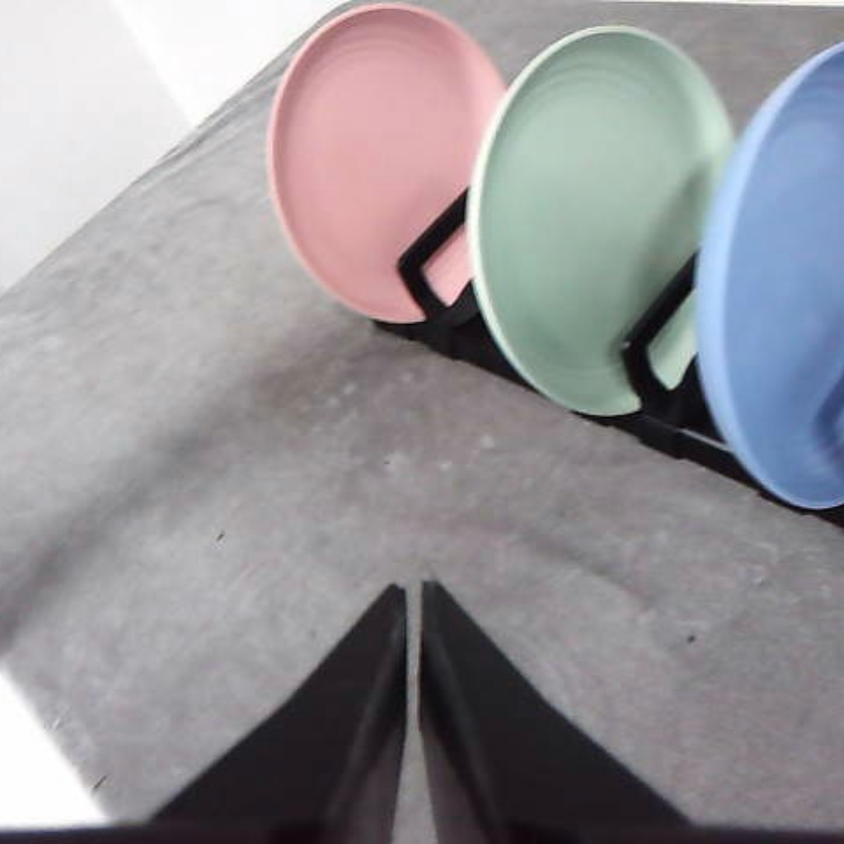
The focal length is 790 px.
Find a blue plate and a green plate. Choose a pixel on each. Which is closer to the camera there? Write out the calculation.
Blue plate: pixel (827, 254), depth ≈ 37.0 cm
Green plate: pixel (609, 139), depth ≈ 43.1 cm
Comparison: 37.0 < 43.1
Closer to the camera: blue plate
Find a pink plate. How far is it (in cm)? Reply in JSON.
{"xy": [385, 101], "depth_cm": 53.1}
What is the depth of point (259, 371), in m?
0.621
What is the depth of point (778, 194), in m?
0.334
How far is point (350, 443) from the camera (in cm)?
53.8
